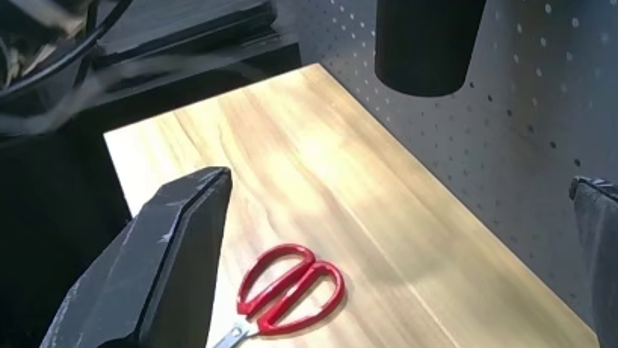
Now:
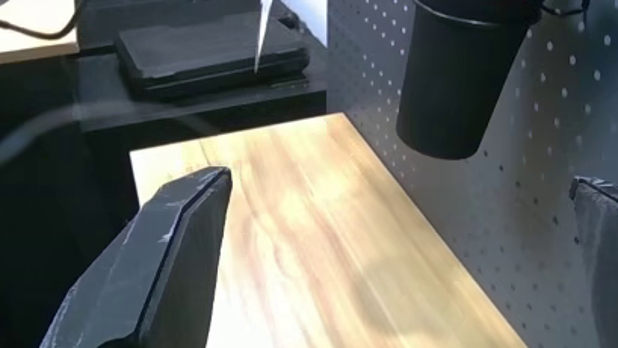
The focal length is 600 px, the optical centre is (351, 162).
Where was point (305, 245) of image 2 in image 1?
[298, 205]
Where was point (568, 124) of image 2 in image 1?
[556, 42]
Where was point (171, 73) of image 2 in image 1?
[135, 46]
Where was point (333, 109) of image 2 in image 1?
[307, 61]
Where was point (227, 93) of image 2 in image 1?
[196, 58]
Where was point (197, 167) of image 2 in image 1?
[175, 139]
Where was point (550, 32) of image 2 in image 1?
out of view
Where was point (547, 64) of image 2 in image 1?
out of view
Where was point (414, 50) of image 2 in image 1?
out of view
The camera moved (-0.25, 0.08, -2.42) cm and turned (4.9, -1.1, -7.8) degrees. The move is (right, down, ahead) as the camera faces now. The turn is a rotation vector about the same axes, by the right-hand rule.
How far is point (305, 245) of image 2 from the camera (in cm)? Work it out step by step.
In image 1: (298, 205)
Lens distortion: small
With the camera's turn undone = (298, 205) rotated by (-4.9, 1.1, 7.8) degrees = (300, 250)
Parallax in x = 300 - 305 = -5 px, too small to triangulate
Depth ≈ 61.7 cm
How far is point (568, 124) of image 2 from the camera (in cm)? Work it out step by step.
In image 1: (556, 42)
Lens distortion: small
With the camera's turn undone = (556, 42) rotated by (-4.9, 1.1, 7.8) degrees = (577, 123)
Parallax in x = 577 - 568 = 9 px, too small to triangulate
Depth ≈ 41.8 cm
